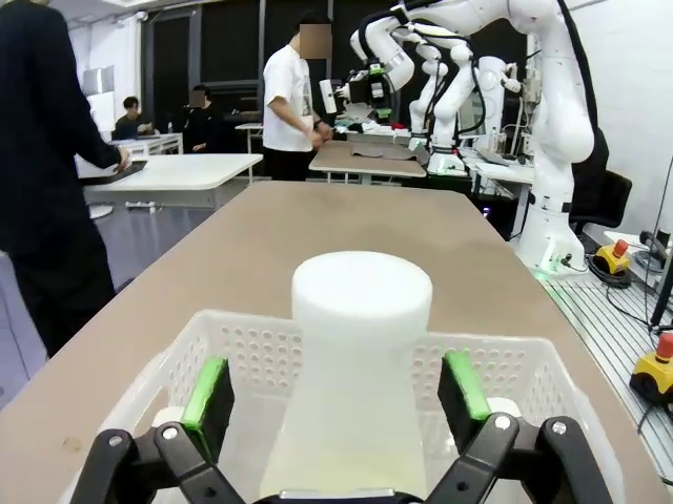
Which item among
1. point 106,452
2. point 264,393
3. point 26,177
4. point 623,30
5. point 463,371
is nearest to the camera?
point 106,452

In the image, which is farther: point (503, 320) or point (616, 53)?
point (616, 53)

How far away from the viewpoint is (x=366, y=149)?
2.442 m

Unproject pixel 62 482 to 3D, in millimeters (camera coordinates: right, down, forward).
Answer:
(-199, 164, 190)

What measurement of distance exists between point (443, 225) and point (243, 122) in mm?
4075

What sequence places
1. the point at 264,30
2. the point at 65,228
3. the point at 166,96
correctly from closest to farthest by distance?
the point at 65,228
the point at 264,30
the point at 166,96

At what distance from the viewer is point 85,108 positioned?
793 mm

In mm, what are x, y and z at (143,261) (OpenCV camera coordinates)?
(-1371, 24, 2495)

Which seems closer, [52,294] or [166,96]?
[52,294]

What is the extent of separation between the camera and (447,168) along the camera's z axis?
193.2cm

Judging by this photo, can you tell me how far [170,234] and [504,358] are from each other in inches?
122.68

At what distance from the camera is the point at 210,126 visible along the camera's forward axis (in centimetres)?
404.8

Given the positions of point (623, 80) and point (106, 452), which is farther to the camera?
point (623, 80)

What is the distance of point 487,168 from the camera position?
2.000 metres

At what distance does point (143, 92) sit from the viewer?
428.8 centimetres

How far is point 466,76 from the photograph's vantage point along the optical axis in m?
1.785

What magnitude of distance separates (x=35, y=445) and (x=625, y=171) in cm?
380.2

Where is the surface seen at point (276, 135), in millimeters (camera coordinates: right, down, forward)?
(-346, -721, 2140)

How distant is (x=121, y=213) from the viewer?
3.498 m

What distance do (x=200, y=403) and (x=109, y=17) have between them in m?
5.637

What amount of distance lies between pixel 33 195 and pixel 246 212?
60.2cm

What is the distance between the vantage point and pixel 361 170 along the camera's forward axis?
1.853 meters

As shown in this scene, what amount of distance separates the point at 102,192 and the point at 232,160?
51.8 centimetres
